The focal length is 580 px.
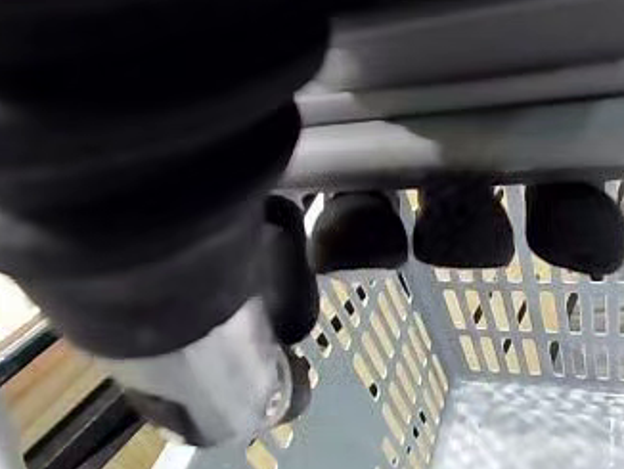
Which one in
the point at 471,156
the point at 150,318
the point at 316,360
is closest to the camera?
the point at 150,318

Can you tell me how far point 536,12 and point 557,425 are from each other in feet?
1.012

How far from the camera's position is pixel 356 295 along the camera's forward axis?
28.2cm

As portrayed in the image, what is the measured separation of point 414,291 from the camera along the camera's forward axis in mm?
327

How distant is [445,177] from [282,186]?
3.3 cm

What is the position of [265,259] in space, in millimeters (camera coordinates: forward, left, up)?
(89, 7, -4)

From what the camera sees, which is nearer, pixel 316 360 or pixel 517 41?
pixel 517 41

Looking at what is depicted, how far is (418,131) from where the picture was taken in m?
0.100

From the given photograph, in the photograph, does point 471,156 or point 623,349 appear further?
point 623,349

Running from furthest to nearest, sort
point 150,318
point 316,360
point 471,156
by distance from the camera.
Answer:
point 316,360 → point 471,156 → point 150,318

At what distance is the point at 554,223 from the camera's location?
4.24 inches

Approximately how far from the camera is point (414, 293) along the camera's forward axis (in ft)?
1.075

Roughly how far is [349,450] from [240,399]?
194 mm

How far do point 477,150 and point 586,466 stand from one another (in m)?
0.285

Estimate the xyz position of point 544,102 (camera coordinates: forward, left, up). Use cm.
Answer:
(9.0, -3.7, 2.1)

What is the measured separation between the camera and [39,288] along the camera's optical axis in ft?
0.218

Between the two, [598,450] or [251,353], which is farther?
[598,450]

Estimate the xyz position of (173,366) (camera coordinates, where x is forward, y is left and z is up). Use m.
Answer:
(0.077, 0.018, -0.017)

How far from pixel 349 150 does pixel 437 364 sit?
0.268 meters

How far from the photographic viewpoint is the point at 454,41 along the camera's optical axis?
0.280ft

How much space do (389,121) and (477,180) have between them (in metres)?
0.019

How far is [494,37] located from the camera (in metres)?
0.083

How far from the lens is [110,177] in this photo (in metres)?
0.055
